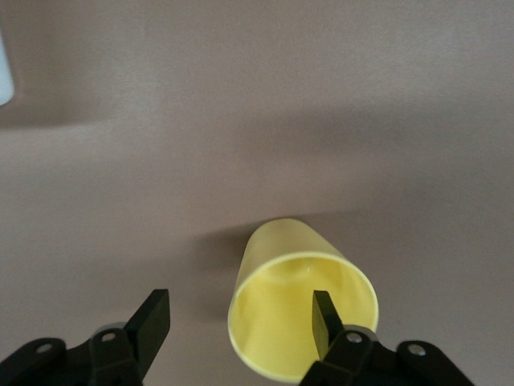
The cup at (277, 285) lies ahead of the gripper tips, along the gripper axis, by 7 centimetres.
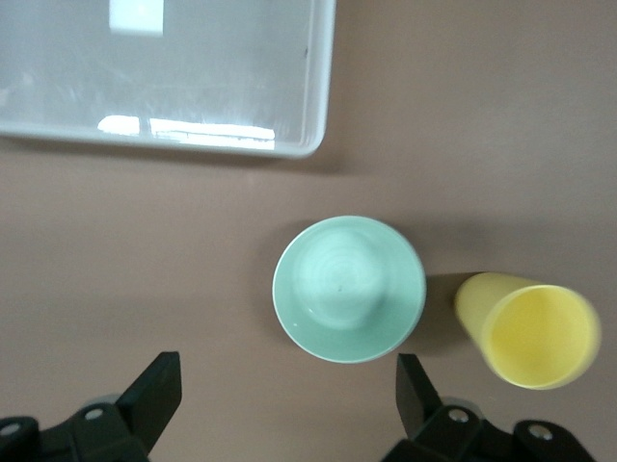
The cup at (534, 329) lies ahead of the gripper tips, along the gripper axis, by 14 centimetres.
